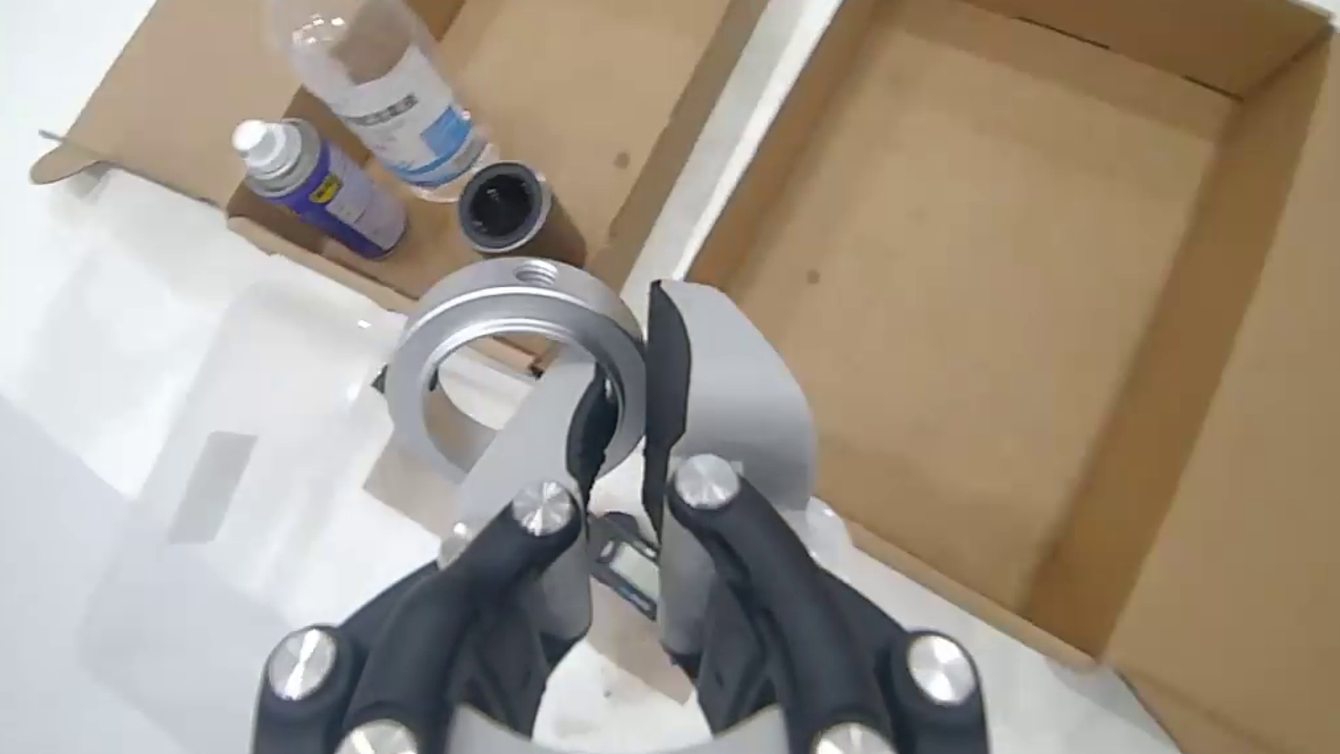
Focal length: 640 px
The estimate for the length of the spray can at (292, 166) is four inches.
